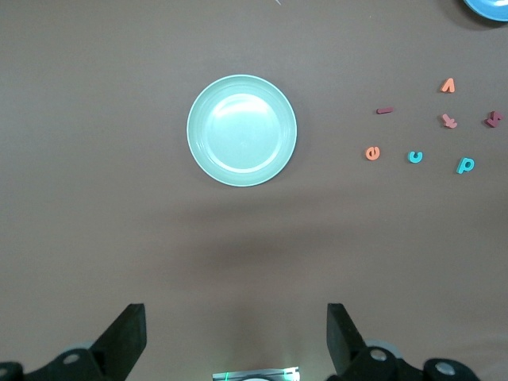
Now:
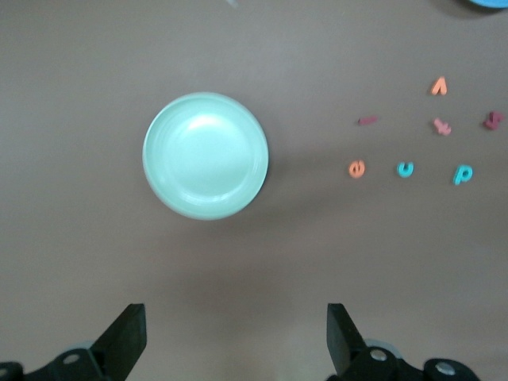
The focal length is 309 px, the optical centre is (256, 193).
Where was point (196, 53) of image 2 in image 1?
[241, 40]
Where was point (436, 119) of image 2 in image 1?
[444, 114]
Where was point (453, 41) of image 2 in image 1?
[462, 48]
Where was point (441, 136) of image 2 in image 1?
[448, 129]
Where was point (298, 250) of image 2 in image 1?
[315, 224]
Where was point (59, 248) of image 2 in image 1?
[98, 206]
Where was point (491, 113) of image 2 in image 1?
[492, 112]
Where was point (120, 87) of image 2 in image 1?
[172, 64]
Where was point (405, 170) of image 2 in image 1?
[415, 157]
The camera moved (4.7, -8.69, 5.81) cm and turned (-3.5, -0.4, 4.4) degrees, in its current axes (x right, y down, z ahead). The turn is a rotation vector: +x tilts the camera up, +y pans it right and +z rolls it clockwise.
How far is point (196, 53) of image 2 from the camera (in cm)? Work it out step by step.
Same point in image 1: (241, 40)
Lens distortion: small
Corrected for the turn = (241, 40) rotated by (3.5, 0.4, -4.4) degrees = (230, 17)
Shift in y = 17 - 53 = -36 px
Pixels from centre = 17 - 193 = -176 px
Depth = (focal length × move down - pixels from centre × move ahead) / shift = (309 × (-8.69) - (-176) × 5.81) / (-36) = (-2685.21 - (-1022.56)) / (-36) = -1662.65 / (-36) = 46.2 cm
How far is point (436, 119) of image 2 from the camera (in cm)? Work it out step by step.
Same point in image 1: (444, 114)
Lens distortion: small
Corrected for the turn = (444, 114) rotated by (3.5, 0.4, -4.4) degrees = (443, 78)
Shift in y = 78 - 119 = -41 px
Pixels from centre = 78 - 193 = -115 px
Depth = (focal length × move down - pixels from centre × move ahead) / shift = (309 × (-8.69) - (-115) × 5.81) / (-41) = (-2685.21 - (-668.15)) / (-41) = -2017.06 / (-41) = 49.2 cm
